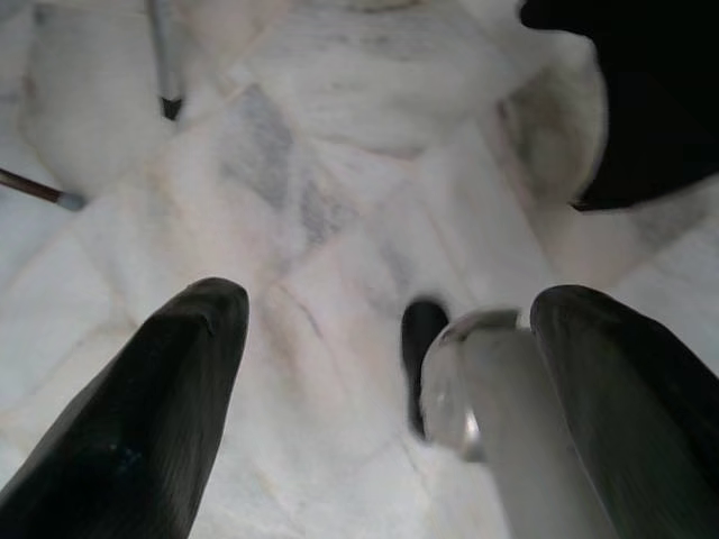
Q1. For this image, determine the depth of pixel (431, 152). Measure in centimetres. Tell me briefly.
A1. That's 65.8cm.

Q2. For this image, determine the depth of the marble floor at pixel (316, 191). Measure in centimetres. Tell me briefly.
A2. Somewhere near 66.2cm.

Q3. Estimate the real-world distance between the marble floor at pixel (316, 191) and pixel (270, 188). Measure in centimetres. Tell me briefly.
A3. Close to 6.8cm.

